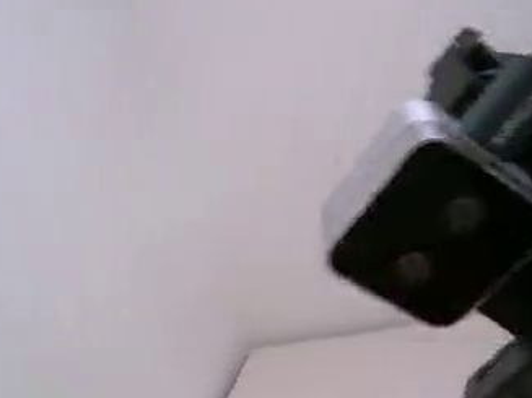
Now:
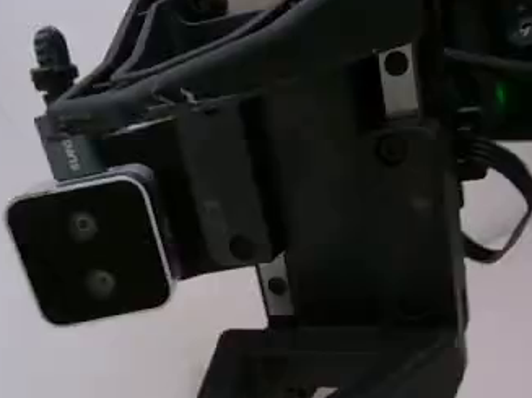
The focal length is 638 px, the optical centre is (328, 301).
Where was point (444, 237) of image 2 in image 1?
moved
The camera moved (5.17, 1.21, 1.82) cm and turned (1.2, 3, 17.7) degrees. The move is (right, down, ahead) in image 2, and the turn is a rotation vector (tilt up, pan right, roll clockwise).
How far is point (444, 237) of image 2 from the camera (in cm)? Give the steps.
Same point in image 1: it moved, so can't triangulate
Depth ≈ 15.5 cm
